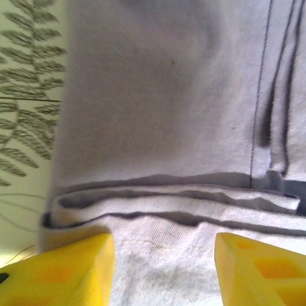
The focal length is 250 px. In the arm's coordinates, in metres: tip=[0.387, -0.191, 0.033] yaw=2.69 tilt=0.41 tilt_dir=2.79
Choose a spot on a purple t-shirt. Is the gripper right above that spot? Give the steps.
Purple t-shirt: at (164, 127)
Where the gripper would land: (158, 233)
Gap right in the image ≈ 0.005 m
Gap up in the image ≈ 0.042 m
Image right, in the arm's axes = (cos(yaw), sin(yaw)) = (cos(2.69), sin(2.69)) = (-0.900, 0.436)
Image up, in the arm's axes = (-sin(yaw), cos(yaw)) = (-0.436, -0.900)
Move = gap right * image right + gap up * image up = 0.005 * (-0.900, 0.436) + 0.042 * (-0.436, -0.900) = (-0.023, -0.036) m
Target = tip + move = (0.387, -0.191) + (-0.023, -0.036) = (0.364, -0.227) m
Distance to move = sqrt((-0.023)^2 + (-0.036)^2) = 0.043 m
Lined up (within 0.02 m)? 0.043 >= 0.02, so no
